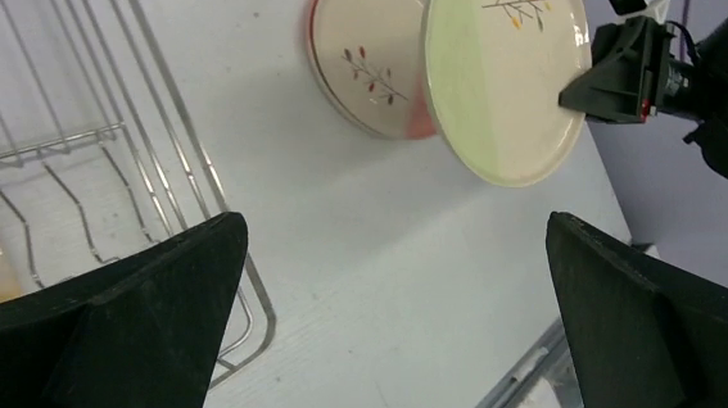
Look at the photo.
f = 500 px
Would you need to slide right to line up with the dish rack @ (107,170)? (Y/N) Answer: N.
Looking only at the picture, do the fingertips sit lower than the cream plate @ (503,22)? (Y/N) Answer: Y.
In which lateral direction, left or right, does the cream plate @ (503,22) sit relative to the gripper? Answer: It's right for the cream plate @ (503,22).
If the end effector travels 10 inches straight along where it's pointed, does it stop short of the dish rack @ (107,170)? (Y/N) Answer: N.
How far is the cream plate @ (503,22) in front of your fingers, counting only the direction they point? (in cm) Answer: The cream plate @ (503,22) is 25.8 centimetres ahead.
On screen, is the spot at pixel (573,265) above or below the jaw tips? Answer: The spot at pixel (573,265) appears below the jaw tips in the image.
